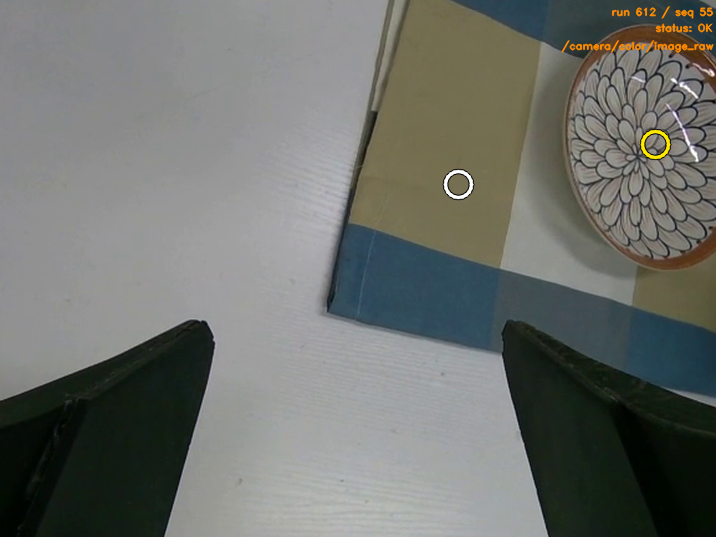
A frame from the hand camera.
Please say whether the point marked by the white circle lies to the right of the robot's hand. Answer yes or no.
Yes.
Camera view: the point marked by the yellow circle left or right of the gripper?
right
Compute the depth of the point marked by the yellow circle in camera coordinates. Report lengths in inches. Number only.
17.1
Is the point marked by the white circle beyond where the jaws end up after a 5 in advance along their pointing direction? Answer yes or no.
Yes.
